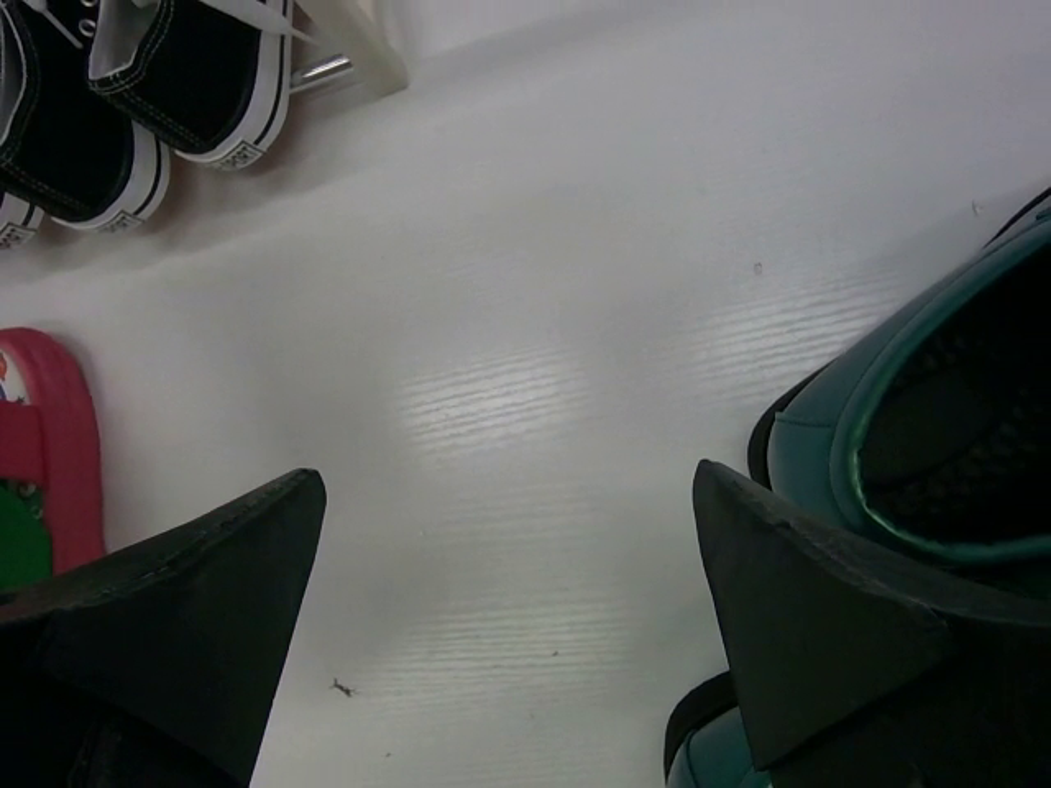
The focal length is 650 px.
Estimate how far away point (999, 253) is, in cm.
20.6
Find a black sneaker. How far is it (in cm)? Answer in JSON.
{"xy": [199, 73], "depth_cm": 28.2}
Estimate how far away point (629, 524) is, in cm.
30.1
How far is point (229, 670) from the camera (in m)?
0.103
